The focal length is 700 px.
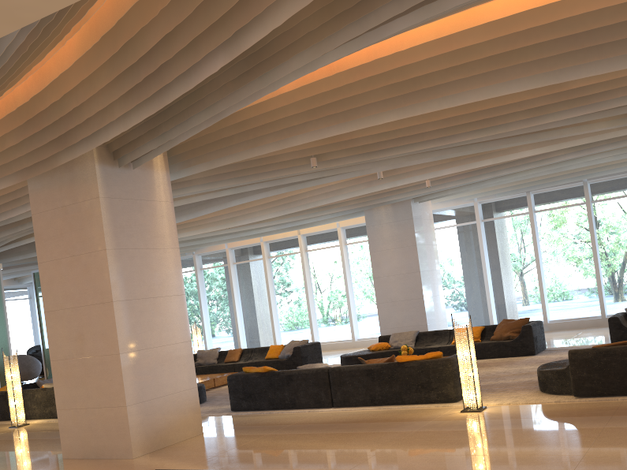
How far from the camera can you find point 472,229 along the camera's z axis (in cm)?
1829

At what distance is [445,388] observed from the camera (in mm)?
8873

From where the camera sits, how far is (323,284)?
67.8 ft

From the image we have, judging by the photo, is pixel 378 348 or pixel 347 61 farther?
pixel 378 348

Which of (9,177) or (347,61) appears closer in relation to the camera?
(347,61)

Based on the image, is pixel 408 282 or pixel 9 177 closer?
pixel 9 177

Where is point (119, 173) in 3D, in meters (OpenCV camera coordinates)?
(-2.38, -0.75, 8.82)

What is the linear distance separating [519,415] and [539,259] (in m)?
10.2

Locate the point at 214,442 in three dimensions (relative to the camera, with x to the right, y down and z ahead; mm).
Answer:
(-1219, 2558, 8559)

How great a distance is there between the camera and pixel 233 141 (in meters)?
9.03

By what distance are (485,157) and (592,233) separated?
5830 millimetres

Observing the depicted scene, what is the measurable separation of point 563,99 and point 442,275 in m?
10.2

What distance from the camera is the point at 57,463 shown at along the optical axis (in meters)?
8.62

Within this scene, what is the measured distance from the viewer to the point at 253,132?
8.82 meters

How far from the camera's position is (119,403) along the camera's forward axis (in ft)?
27.3

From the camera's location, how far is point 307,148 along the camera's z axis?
407 inches

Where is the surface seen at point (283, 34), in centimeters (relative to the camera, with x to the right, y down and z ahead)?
(-24, -163, 584)

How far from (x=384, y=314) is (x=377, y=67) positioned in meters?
10.00

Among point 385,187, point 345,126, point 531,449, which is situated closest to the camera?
point 531,449

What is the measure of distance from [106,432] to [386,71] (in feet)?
17.5

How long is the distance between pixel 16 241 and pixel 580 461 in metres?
12.9

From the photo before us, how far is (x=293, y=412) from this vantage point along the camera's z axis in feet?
32.7

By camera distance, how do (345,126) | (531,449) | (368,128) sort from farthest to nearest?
(368,128) → (345,126) → (531,449)
